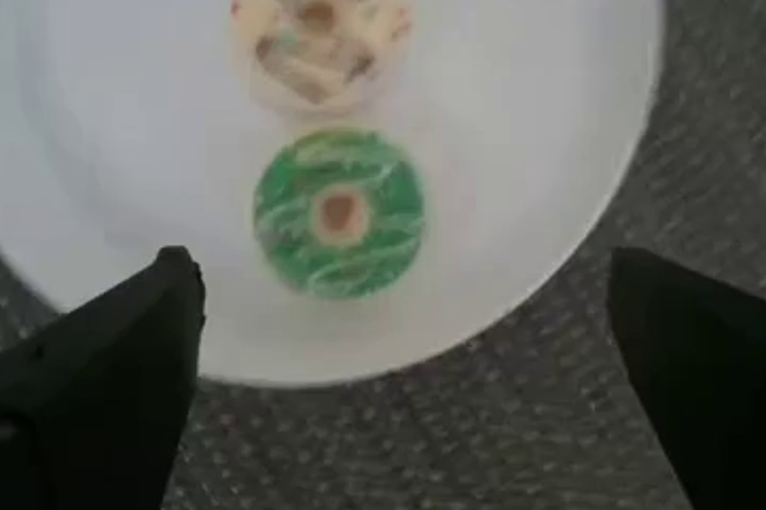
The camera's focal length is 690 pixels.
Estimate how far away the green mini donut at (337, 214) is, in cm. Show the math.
Actual size ≈ 4.4 cm
Edge pixels: (254, 213), (424, 213)
Apparent size = 424 - 254 = 170 px
Distance = focal length * actual size / apparent size = 690 * 4.4 / 170 = 17.9 cm
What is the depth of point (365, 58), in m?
0.176
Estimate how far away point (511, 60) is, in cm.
19.3
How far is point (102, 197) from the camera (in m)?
0.188
